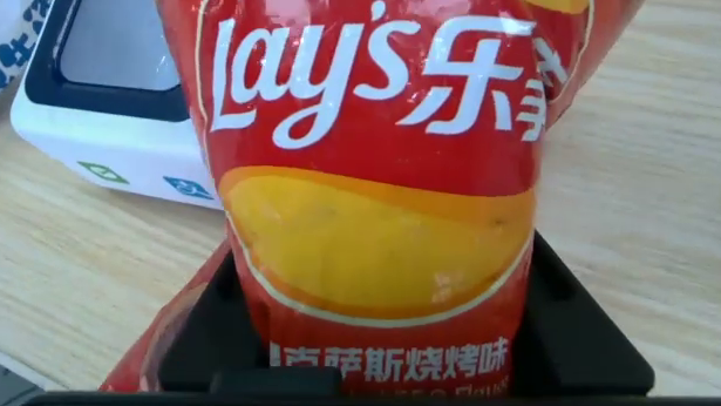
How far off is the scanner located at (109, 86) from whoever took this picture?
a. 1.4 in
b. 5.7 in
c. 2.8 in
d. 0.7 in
b
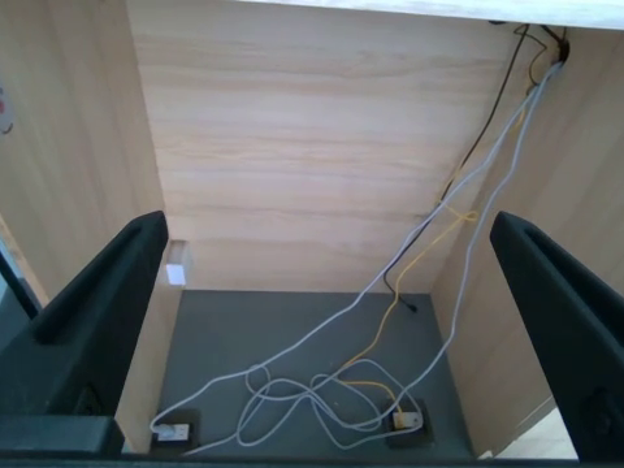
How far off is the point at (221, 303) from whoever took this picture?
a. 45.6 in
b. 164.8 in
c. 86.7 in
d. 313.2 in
a
